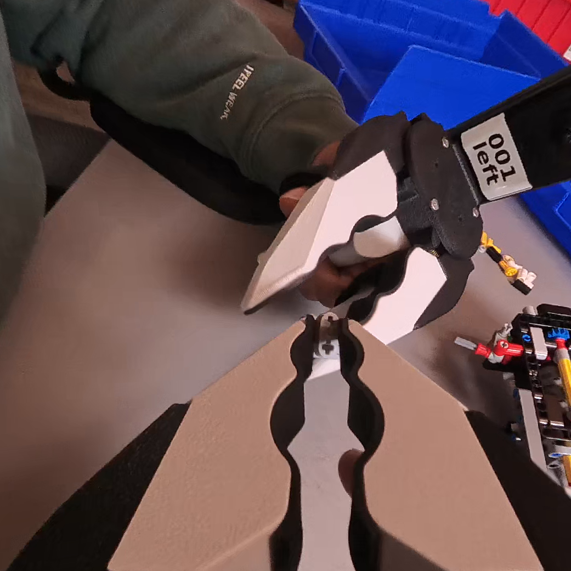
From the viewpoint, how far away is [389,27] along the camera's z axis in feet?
1.957

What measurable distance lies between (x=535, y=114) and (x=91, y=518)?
0.227 m

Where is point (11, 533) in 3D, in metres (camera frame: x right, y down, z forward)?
(-0.108, 0.100, 0.172)

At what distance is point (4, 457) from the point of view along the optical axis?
193mm

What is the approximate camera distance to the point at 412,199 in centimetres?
21.9

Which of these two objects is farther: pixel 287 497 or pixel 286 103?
pixel 286 103

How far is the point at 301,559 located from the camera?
0.186 metres

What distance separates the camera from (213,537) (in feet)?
0.209

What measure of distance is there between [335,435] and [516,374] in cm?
12.0

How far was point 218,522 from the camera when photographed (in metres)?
0.066

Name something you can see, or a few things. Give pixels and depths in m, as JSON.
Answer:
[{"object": "long chassis", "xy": [567, 407], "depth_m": 0.234}, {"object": "grey table", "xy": [123, 350], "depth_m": 0.244}]

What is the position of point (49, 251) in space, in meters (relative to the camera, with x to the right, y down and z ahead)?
(-0.134, -0.015, 0.280)

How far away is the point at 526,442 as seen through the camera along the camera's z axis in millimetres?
214

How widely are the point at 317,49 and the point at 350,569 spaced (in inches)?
19.92

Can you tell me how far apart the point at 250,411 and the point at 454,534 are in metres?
0.047

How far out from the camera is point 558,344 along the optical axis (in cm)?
25.9
